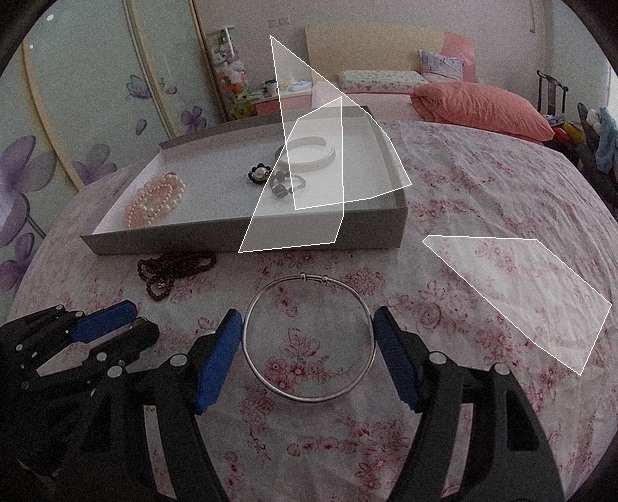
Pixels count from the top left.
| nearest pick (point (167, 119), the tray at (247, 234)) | The tray at (247, 234). |
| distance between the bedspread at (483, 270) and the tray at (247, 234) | 16.0 centimeters. |
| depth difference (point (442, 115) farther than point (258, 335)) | 65.9 centimeters. |
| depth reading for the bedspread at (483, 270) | 12.8 centimeters. |
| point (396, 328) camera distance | 8.9 centimeters. |
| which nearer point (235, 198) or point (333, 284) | Point (333, 284). |
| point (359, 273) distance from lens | 14.5 centimeters. |
